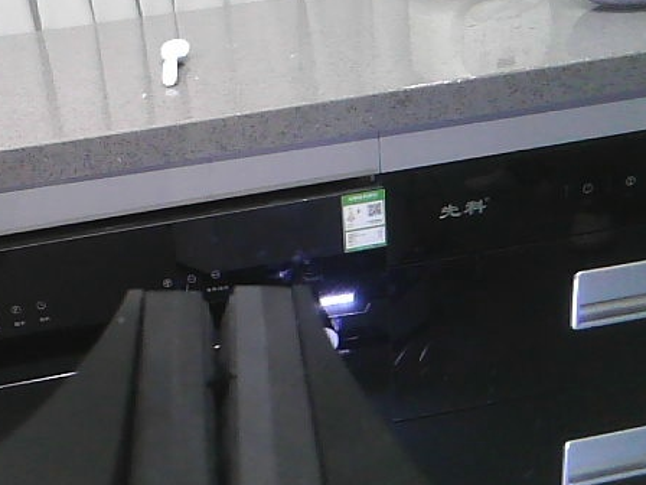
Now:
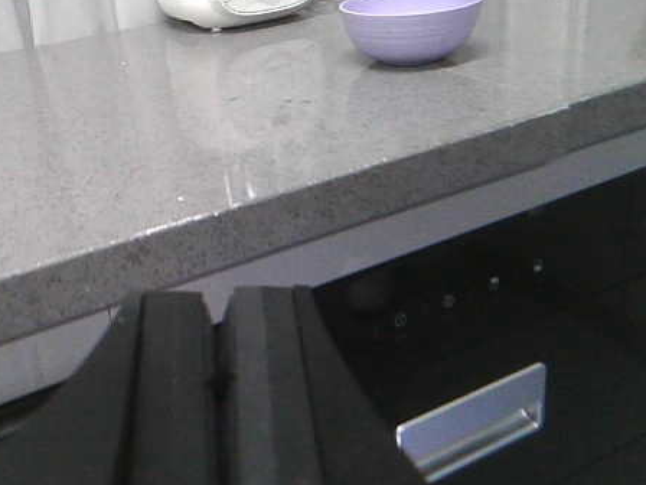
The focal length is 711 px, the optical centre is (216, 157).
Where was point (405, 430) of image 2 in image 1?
[584, 277]
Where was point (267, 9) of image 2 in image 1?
out of view
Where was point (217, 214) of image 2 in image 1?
[459, 81]
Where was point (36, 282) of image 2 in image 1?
[341, 108]
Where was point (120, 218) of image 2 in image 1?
[393, 80]
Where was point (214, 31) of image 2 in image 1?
out of view
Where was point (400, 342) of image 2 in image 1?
[586, 206]
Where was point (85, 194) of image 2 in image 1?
[366, 70]
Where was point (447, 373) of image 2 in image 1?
[625, 240]
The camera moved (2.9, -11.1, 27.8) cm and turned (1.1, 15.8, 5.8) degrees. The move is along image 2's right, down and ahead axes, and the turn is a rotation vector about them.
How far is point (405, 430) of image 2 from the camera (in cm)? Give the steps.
In image 1: (584, 277)
Lens distortion: small
Corrected for the turn = (584, 277) rotated by (-1.1, -15.8, -5.8) degrees = (372, 254)
Shift in y = 254 - 430 = -176 px
Pixels from centre = 254 - 157 = 97 px
Depth = (focal length * move down - pixels from centre * move ahead) / shift = (711 * (-11.1) - 97 * 27.8) / (-176) = (-7892.1 - 2696.6) / (-176) = -10588.7 / (-176) = 60.2 cm
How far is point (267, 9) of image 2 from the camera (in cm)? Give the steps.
In image 1: out of view, so can't triangulate
Estimated depth ~ 92.9 cm
